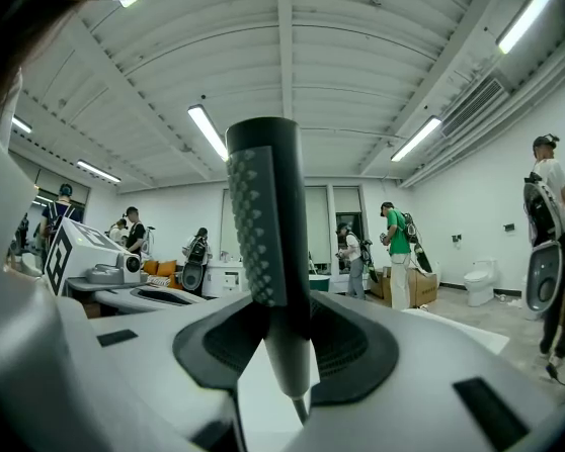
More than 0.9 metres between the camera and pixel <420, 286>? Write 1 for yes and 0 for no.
1
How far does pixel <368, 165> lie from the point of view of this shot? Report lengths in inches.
113.7 inches
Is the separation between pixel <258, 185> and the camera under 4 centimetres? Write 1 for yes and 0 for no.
0
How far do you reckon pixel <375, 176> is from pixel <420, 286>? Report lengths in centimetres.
266.2 centimetres
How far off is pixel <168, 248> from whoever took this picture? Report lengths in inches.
137.5 inches
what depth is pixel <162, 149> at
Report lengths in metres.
2.409 metres
